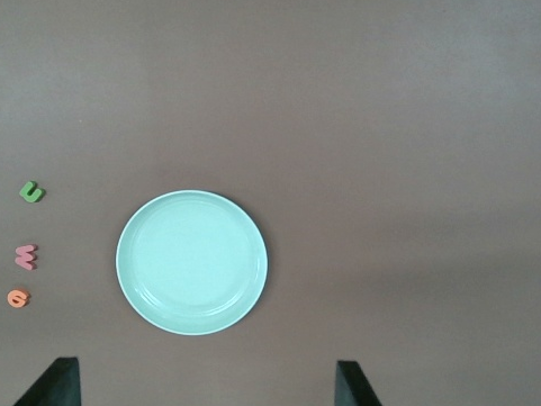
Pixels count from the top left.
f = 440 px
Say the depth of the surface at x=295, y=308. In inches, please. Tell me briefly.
From where the picture was taken, the surface at x=295, y=308 is about 24.0in away.

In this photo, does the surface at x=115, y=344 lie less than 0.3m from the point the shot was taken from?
no

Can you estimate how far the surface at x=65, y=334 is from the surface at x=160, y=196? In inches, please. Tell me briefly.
The surface at x=160, y=196 and the surface at x=65, y=334 are 9.7in apart.

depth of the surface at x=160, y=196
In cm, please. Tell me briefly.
The distance between the lens and the surface at x=160, y=196 is 57.3cm.

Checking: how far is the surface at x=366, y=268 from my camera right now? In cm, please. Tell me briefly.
Looking through the camera, the surface at x=366, y=268 is about 60.6cm away.

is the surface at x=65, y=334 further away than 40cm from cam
yes

